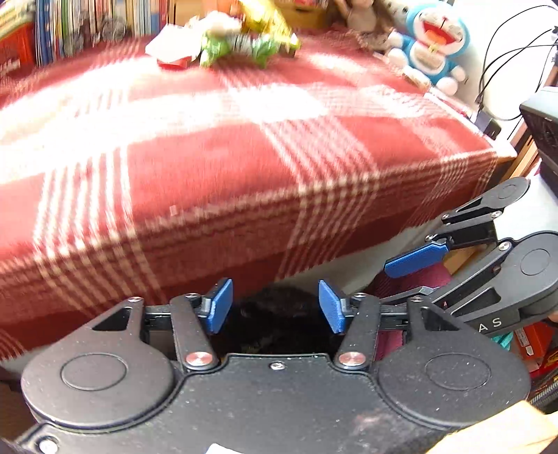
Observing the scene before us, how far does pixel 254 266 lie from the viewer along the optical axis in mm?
244

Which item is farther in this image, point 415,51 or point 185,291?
point 415,51

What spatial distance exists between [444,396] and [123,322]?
10.0 centimetres

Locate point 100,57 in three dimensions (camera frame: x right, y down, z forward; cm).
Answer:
(-33.9, -31.2, 33.8)

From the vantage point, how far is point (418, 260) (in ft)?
0.600

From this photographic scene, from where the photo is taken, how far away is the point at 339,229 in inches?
10.46

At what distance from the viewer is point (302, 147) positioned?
0.222 meters

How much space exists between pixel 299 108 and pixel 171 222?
189 mm

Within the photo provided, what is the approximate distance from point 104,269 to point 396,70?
2.162ft

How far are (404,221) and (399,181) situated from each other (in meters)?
0.111

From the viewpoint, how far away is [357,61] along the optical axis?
45.5 centimetres

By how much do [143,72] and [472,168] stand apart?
1.673 ft

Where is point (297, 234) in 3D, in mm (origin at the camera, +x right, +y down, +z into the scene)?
(18, 13, 234)

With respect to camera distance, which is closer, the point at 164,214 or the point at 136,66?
the point at 164,214

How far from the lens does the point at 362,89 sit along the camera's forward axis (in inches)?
13.84

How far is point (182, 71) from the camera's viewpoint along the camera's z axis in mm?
297

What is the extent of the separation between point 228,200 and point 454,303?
160 millimetres

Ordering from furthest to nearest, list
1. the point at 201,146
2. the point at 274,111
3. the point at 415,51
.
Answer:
the point at 415,51 → the point at 274,111 → the point at 201,146

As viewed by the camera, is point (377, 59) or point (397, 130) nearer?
point (397, 130)

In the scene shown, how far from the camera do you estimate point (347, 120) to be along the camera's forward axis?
0.267 metres

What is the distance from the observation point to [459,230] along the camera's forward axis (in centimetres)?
16.0

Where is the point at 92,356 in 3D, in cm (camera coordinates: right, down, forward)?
(-4.8, 3.5, 4.7)

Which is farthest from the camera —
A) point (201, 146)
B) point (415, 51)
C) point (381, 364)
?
point (415, 51)
